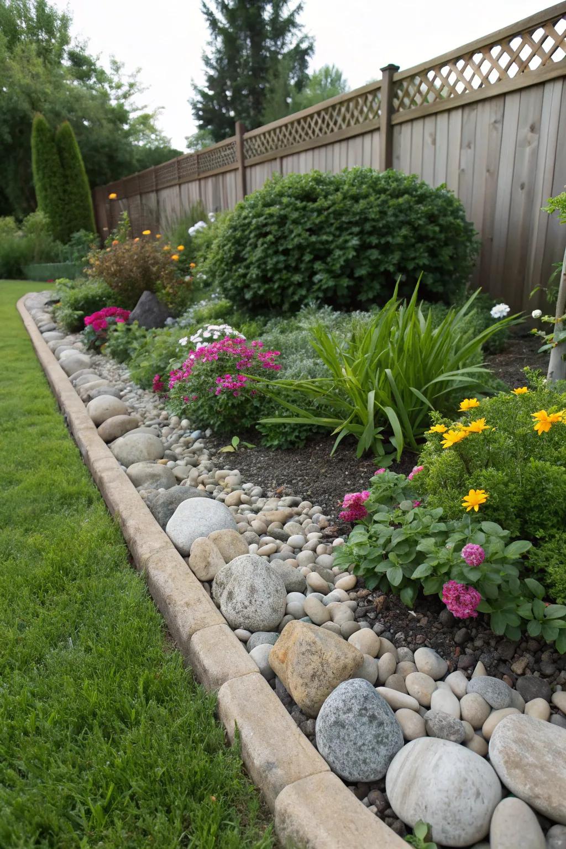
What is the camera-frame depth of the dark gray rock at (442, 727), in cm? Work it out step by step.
Opposite edges: (424, 721), (465, 731)
Actual span across the view ≈ 10.5 cm
Apparent span = √((465 - 424)² + (731 - 721)²) = 42 px
Focal length ≈ 580 px
Depth = focal length · actual span / apparent span = 580 · 10.5 / 42 = 145.0 cm
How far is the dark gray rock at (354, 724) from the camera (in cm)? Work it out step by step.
Opposite edges: (358, 678), (358, 782)
Actual span across the view ≈ 25.1 cm
Apparent span = 782 - 678 = 104 px
Depth = focal length · actual span / apparent span = 580 · 25.1 / 104 = 140.0 cm
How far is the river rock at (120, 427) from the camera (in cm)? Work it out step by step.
Opposite edges: (99, 436), (136, 416)
Actual span across the view ≈ 26.1 cm
Apparent span = √((136 - 99)² + (436 - 416)²) = 42 px
Depth = focal length · actual span / apparent span = 580 · 26.1 / 42 = 360.4 cm
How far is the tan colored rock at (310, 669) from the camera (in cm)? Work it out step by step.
Opposite edges: (288, 622), (349, 679)
Actual span across the view ≈ 22.5 cm
Apparent span = √((349 - 288)² + (679 - 622)²) = 83 px
Depth = focal length · actual span / apparent span = 580 · 22.5 / 83 = 157.2 cm
